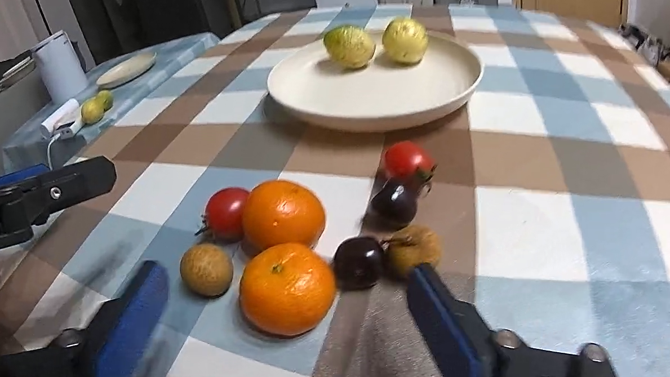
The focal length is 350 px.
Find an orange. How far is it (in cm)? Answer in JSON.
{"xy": [287, 287], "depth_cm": 13.3}
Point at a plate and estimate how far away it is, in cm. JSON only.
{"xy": [133, 66], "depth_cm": 90.2}
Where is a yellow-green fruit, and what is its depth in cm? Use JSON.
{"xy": [406, 41], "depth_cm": 30.3}
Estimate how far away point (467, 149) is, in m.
0.22
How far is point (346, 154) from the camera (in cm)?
24.4
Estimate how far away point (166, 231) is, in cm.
22.4
